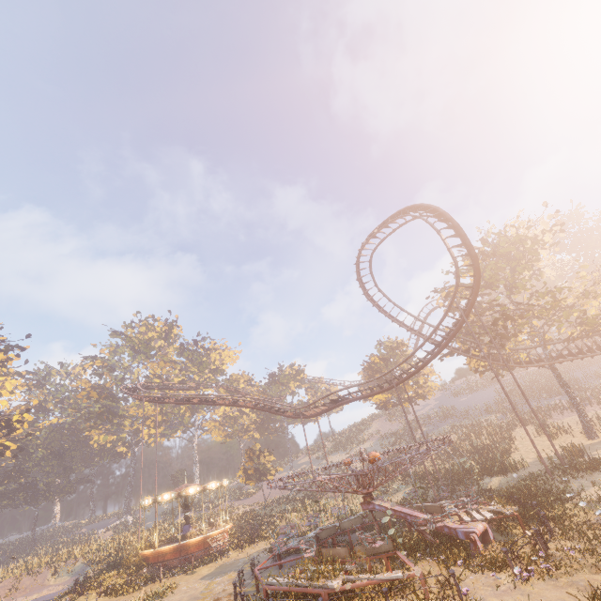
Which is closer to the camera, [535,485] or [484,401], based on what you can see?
[535,485]

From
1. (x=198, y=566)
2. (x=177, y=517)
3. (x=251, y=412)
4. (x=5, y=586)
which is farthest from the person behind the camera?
(x=251, y=412)

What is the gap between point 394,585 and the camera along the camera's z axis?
9.84 metres

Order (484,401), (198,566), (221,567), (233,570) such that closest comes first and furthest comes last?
(233,570), (221,567), (198,566), (484,401)

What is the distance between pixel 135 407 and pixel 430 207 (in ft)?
200

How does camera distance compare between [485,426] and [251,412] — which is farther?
[251,412]

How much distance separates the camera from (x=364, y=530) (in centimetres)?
1952

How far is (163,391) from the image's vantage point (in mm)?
66812

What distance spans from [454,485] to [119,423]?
195 feet

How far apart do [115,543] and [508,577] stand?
39.1 m

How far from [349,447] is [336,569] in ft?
174

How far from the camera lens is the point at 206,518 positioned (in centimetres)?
4053

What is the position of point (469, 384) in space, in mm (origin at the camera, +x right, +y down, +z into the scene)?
(39301, 19596, 70062)

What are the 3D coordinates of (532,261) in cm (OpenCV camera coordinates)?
(2328, -390, 3009)

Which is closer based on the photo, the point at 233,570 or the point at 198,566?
the point at 233,570

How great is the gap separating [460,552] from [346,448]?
172 ft

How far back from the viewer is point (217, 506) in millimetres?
47750

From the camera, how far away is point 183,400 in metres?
36.2

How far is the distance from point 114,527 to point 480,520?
65.3 m

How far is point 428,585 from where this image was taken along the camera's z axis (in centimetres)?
984

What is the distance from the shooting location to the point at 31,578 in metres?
31.0

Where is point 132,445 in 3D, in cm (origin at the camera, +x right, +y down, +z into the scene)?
(-3519, 3046, 6309)

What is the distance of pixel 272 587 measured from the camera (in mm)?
11148
